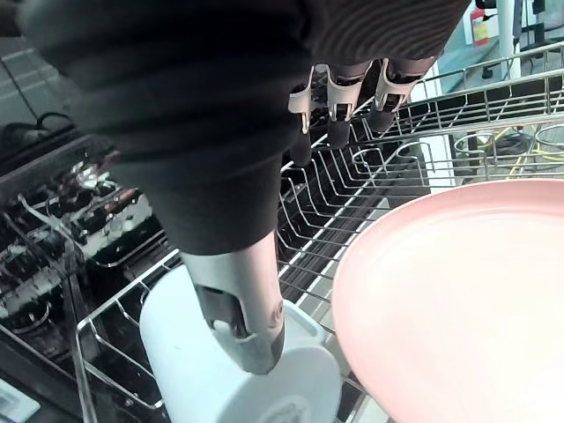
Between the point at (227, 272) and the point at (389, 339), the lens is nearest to the point at (227, 272).
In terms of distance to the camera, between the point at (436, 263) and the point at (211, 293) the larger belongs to the point at (436, 263).
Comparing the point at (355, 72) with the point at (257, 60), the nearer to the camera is the point at (257, 60).
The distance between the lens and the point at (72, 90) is 4.8 centimeters.
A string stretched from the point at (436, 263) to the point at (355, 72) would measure 15.4 centimeters.
